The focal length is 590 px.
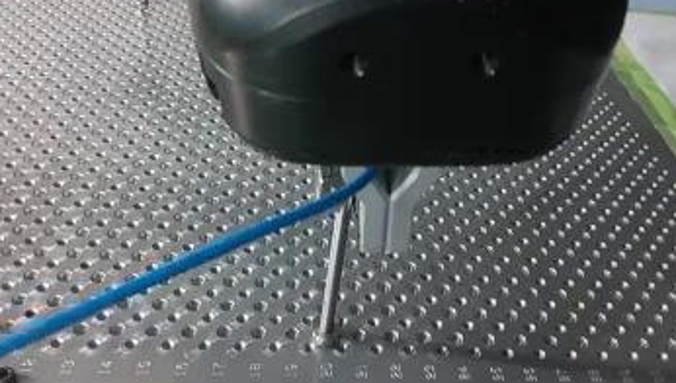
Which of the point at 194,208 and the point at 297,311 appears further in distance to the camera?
the point at 194,208

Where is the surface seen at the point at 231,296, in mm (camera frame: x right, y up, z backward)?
(-66, -65, -367)

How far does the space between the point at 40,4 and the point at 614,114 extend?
626 millimetres

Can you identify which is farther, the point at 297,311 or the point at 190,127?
the point at 190,127

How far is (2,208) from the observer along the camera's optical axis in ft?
1.345

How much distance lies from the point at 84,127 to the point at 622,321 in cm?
42.9

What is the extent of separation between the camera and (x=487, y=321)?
1.223ft

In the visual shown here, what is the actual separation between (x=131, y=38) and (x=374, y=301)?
41.7 centimetres

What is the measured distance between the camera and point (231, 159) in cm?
48.1

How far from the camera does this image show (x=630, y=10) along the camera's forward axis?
0.874 m

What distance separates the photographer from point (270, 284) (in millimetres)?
378

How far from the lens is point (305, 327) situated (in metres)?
0.354

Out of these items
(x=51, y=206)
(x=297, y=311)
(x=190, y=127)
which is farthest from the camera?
(x=190, y=127)

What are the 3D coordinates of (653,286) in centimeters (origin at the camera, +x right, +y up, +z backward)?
(22.1, -6.7, -41.5)

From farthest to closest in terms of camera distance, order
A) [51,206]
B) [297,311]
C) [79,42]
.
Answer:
[79,42]
[51,206]
[297,311]

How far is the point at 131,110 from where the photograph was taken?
20.57 inches

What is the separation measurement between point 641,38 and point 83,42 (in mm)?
685

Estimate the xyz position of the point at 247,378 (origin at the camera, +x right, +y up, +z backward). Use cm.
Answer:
(-5.0, -10.2, -32.3)

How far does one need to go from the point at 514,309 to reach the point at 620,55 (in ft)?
1.562

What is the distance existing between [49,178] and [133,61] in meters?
0.192

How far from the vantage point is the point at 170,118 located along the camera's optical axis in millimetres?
518

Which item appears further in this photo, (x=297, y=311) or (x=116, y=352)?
(x=297, y=311)

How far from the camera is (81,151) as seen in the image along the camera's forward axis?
0.467 meters
